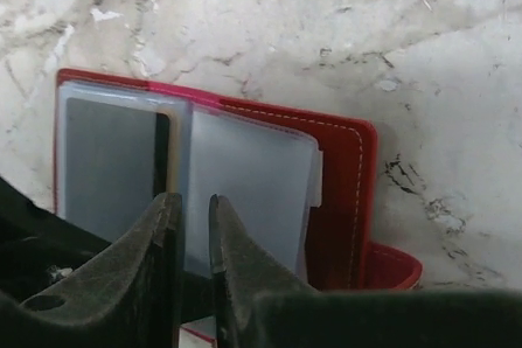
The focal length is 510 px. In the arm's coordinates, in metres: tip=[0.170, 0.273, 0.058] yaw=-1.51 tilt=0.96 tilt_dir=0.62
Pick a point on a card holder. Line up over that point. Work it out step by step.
Card holder: at (346, 180)
Where the gripper would land: (258, 187)
Gap right in the image ≈ 0.030 m
Gap up in the image ≈ 0.005 m
Image right, in the arm's axes = (cos(yaw), sin(yaw)) = (cos(-1.51), sin(-1.51)) = (0.061, -0.998)
Image up, in the arm's axes = (-sin(yaw), cos(yaw)) = (0.998, 0.061)
Move = gap right × image right + gap up × image up = 0.030 × (0.061, -0.998) + 0.005 × (0.998, 0.061) = (0.007, -0.030) m
Target = tip + move = (0.170, 0.273) + (0.007, -0.030) = (0.177, 0.243) m
Distance to move = √(0.007² + (-0.030)²) = 0.031 m
Lined up before the move (within 0.02 m)? 0.031 ≥ 0.02, so no
